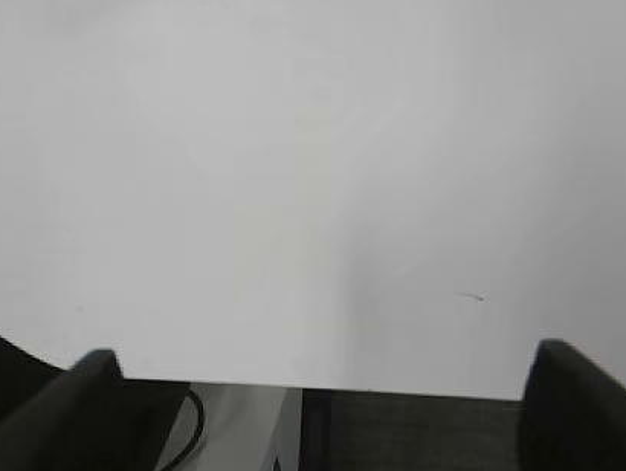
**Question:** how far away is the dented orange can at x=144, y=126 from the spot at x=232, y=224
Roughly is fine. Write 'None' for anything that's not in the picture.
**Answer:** None

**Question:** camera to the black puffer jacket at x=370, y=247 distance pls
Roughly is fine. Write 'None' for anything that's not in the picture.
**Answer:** None

**Question:** Can you measure the spot at x=34, y=52 to the spot at x=93, y=184? Roughly is fine.
**Answer:** 4 centimeters.

**Question:** Find the white worktop and give the pixel. Write 'None' for anything that's not in the picture.
**Answer:** x=332, y=142

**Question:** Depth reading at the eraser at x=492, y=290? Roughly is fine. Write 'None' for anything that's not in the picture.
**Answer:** None

